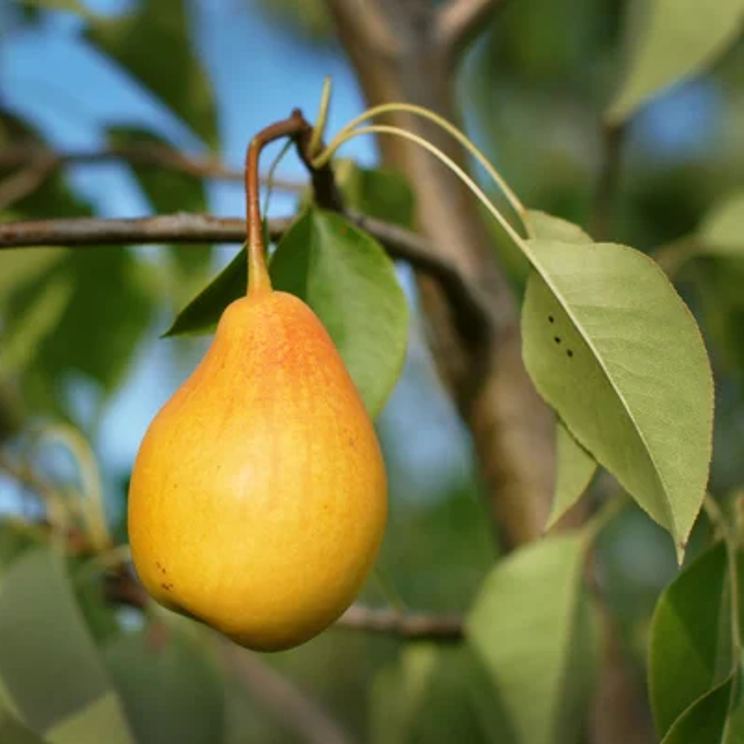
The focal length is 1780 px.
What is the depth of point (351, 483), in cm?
34.8
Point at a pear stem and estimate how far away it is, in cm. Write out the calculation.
Pixel: (256, 201)
Edges: (247, 294), (275, 123)
Size in pixels = √((275 - 247)² + (294 - 123)²) = 173 px
Real size ≈ 3.7 cm
Distance from the camera = focal length × real size / size in pixels = 1780 × 3.7 / 173 = 38.1 cm
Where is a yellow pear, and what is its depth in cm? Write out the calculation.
Pixel: (258, 479)
Edges: (247, 646), (262, 264)
Size in pixels = √((262 - 247)² + (646 - 264)²) = 382 px
Real size ≈ 7.5 cm
Distance from the camera = focal length × real size / size in pixels = 1780 × 7.5 / 382 = 34.9 cm
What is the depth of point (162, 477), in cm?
35.3
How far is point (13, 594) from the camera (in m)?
0.519
